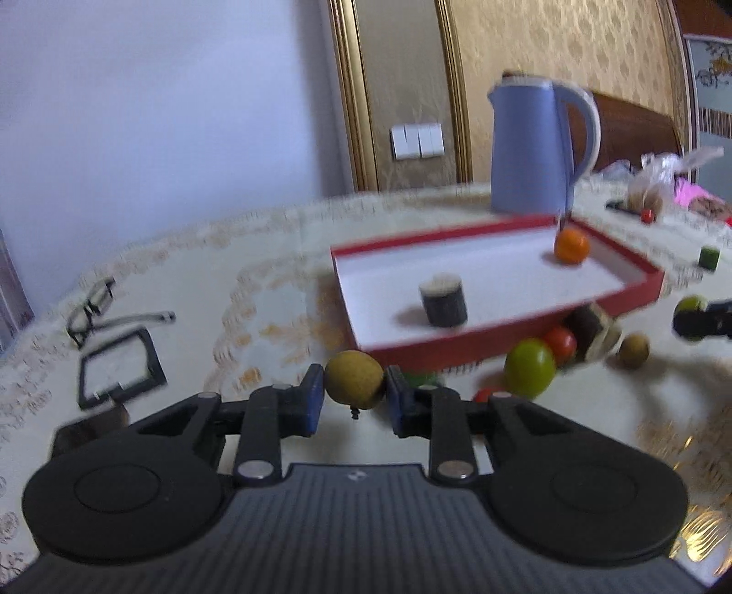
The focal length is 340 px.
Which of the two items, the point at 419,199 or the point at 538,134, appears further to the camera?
the point at 419,199

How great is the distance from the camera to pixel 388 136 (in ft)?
3.032

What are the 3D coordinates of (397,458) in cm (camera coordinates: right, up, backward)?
(2.2, -9.2, -16.8)

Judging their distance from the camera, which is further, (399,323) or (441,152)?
(441,152)

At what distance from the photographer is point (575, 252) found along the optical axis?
322 millimetres

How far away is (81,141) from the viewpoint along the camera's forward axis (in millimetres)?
692

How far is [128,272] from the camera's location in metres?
0.516

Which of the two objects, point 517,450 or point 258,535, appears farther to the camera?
point 517,450

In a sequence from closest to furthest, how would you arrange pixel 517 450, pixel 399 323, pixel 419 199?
1. pixel 517 450
2. pixel 399 323
3. pixel 419 199

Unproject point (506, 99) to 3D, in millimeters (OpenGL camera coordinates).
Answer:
(238, 302, -444)

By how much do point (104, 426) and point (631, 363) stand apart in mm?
386

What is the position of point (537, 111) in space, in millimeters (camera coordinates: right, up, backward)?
(277, 273, -419)

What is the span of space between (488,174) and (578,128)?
512mm

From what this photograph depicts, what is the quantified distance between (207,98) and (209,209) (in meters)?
0.331

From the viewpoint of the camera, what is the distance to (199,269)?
466 millimetres

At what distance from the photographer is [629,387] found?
171mm

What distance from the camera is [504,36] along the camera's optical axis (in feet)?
3.054

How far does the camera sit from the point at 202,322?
12.92 inches

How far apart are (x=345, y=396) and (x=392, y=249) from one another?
26.5cm

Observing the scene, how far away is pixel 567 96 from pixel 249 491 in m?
0.590

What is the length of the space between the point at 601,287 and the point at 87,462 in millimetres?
393

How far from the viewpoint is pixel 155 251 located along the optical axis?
587mm

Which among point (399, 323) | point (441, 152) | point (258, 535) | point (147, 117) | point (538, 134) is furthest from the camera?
point (441, 152)
